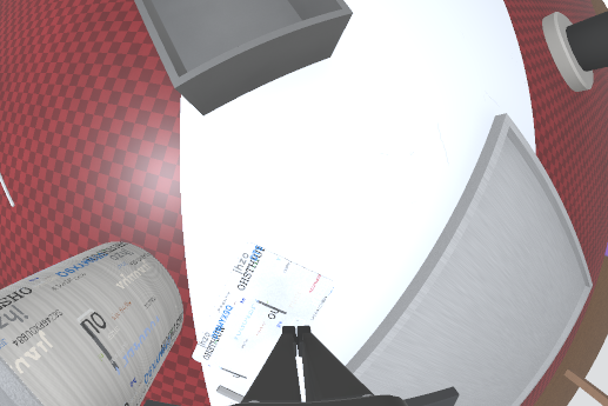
Lateral shift needed to align the end effector with the tray near [231, 12], in inches?
1.4 inches left
camera to the tray near [231, 12] distance pls
[inches]
~4.4 inches
need to line the fingers up with the card, which way, left or right?
left
how far forward along the gripper's axis is the tray near [485, 295] relative to the finger tips
[inches]
~0.2 inches
What is the lateral distance, with direction, from the gripper tips to the driver bit near [0, 175], in inches?
8.9 inches left
